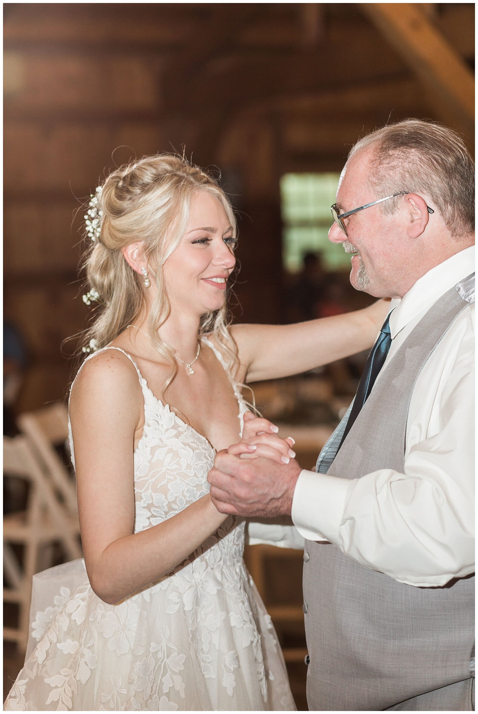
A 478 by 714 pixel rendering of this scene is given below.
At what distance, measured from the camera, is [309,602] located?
1.47m

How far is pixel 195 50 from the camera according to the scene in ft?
23.7

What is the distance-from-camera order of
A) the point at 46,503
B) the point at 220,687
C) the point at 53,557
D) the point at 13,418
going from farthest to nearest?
1. the point at 13,418
2. the point at 53,557
3. the point at 46,503
4. the point at 220,687

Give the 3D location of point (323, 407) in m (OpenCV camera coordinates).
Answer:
(0.55, 0.33, 4.30)

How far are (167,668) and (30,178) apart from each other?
7.27 metres

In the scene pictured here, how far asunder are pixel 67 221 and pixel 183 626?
7012 mm

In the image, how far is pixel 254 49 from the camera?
831 cm

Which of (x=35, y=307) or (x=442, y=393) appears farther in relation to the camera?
(x=35, y=307)

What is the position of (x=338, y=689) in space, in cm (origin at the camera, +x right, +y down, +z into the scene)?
(21, 71, 142)

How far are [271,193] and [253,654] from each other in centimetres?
738

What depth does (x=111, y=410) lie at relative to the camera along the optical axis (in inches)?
62.9

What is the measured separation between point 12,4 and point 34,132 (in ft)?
4.38

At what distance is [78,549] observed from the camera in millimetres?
3807

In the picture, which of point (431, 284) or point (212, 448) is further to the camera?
point (212, 448)

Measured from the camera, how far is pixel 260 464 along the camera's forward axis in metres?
1.39

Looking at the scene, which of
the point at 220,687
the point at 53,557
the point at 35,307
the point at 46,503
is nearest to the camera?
the point at 220,687

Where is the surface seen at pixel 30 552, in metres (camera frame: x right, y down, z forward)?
(-1.19, 1.11, 3.76)

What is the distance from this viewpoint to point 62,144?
7902 mm

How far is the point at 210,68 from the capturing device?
7.74 m

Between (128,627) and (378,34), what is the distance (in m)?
8.31

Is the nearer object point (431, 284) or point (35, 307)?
point (431, 284)

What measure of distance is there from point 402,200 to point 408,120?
0.77 ft

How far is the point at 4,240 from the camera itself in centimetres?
789
